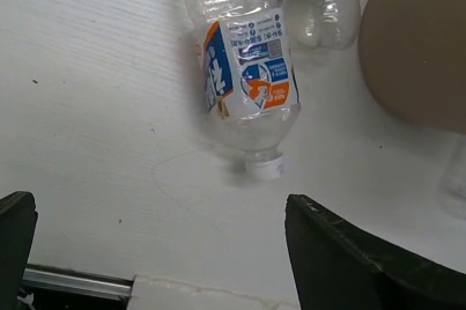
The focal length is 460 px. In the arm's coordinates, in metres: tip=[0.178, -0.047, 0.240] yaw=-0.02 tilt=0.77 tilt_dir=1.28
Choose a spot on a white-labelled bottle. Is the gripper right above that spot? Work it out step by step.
White-labelled bottle: at (243, 67)
Spot straight below the gripper: (99, 133)
Gap right in the image ≈ 0.097 m
Gap up in the image ≈ 0.051 m
Image right, in the arm's axes = (cos(yaw), sin(yaw)) = (cos(-0.02), sin(-0.02)) = (1.000, -0.020)
Image up, in the arm's axes = (-sin(yaw), cos(yaw)) = (0.020, 1.000)
Move = gap right × image right + gap up × image up = 0.097 × (1.000, -0.020) + 0.051 × (0.020, 1.000) = (0.098, 0.049) m
New position = tip + move = (0.178, -0.047) + (0.098, 0.049) = (0.276, 0.002) m
Distance to move = √(0.098² + 0.049²) = 0.110 m
Lined up (within 0.02 m)? 0.110 ≥ 0.02, so no
